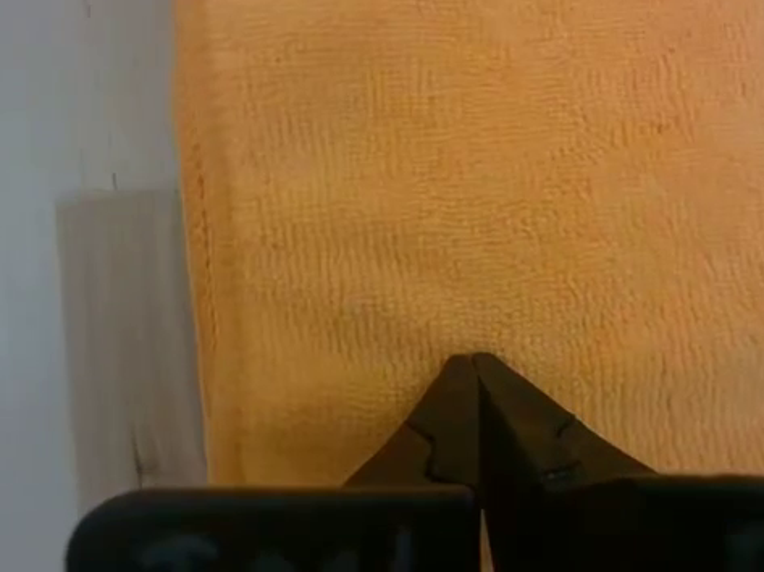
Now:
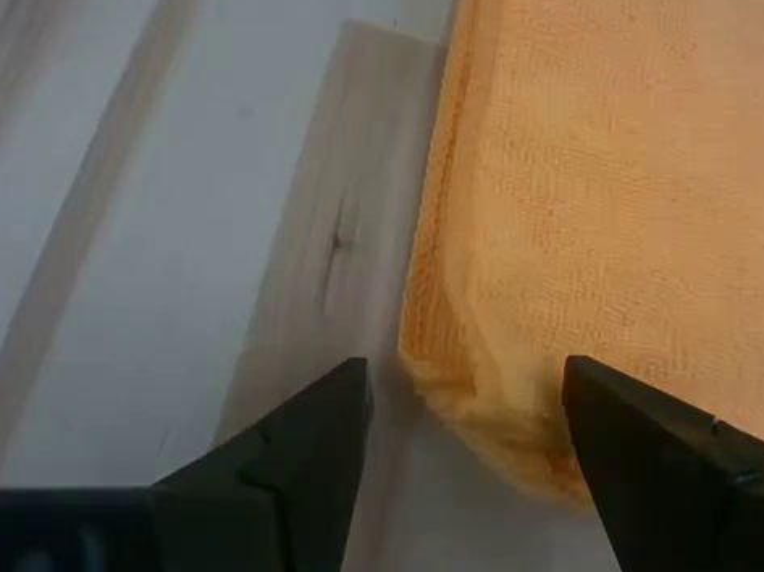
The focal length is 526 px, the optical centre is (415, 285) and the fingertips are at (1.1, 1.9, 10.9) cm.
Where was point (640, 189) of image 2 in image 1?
[444, 242]
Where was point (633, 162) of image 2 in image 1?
[428, 212]
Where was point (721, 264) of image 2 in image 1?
[557, 300]
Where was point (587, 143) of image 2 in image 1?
[365, 211]
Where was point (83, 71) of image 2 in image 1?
out of view
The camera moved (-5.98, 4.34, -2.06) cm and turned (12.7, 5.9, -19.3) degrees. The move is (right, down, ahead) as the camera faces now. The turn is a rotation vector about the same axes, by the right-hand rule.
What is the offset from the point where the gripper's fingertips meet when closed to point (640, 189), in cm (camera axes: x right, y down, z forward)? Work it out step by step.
Same point in image 1: (444, 242)
Lens distortion: small
Corrected for the turn = (444, 242) rotated by (-12.7, -5.9, 19.3) degrees = (384, 360)
Shift in x = 384 - 640 = -256 px
Pixels from centre = 384 - 415 = -31 px
Depth = (focal length * move right - pixels from centre * move ahead) / shift = (526 * (-5.98) - (-31) * (-2.06)) / (-256) = (-3145.48 - 63.86) / (-256) = -3209.34 / (-256) = 12.5 cm
Right of the camera = (x - centre x) * depth / focal length = (640 - 415) * 12.5 / 526 = 5.3 cm
Down from the camera = (y - centre y) * depth / focal length = (189 - 285) * 12.5 / 526 = -2.3 cm
From the fingertips = (right, down, depth) - fingertips = (5.3, -2.3, 12.5) - (1.1, 1.9, 10.9) = (4.2, -4.2, 1.6) cm
Is that point where the fingertips would close? no
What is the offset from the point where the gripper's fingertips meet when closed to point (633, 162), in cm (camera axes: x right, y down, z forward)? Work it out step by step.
Same point in image 1: (428, 212)
Lens distortion: small
Corrected for the turn = (428, 212) rotated by (-12.7, -5.9, 19.3) degrees = (378, 326)
Shift in x = 378 - 633 = -255 px
Pixels from centre = 378 - 415 = -37 px
Depth = (focal length * move right - pixels from centre * move ahead) / shift = (526 * (-5.98) - (-37) * (-2.06)) / (-255) = (-3145.48 - 76.22) / (-255) = -3221.7 / (-255) = 12.6 cm
Right of the camera = (x - centre x) * depth / focal length = (633 - 415) * 12.6 / 526 = 5.2 cm
Down from the camera = (y - centre y) * depth / focal length = (162 - 285) * 12.6 / 526 = -2.9 cm
From the fingertips = (right, down, depth) - fingertips = (5.2, -2.9, 12.6) - (1.1, 1.9, 10.9) = (4.1, -4.8, 1.7) cm
Is that point where the fingertips would close? no
